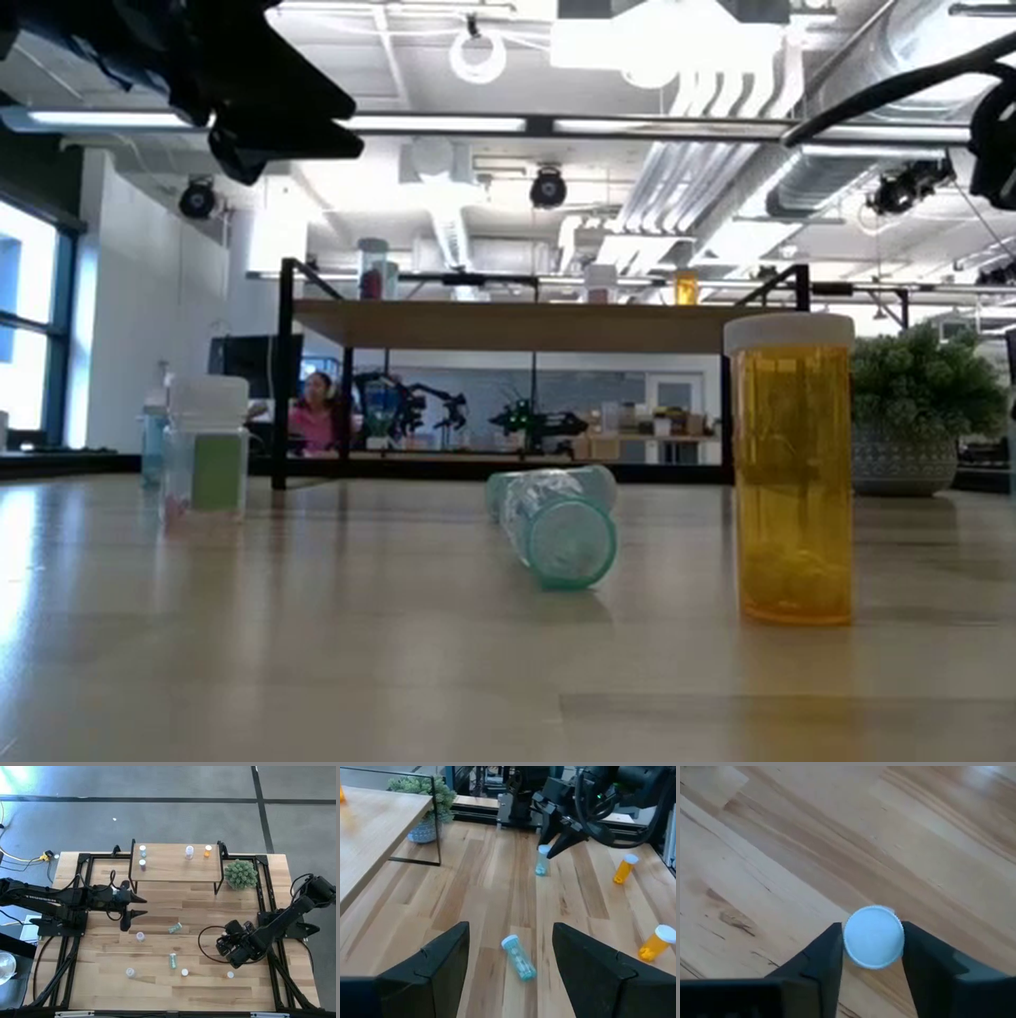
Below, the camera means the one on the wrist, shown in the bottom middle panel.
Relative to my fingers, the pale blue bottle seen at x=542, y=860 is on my right.
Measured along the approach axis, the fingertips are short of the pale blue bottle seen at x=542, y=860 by 36.4 cm.
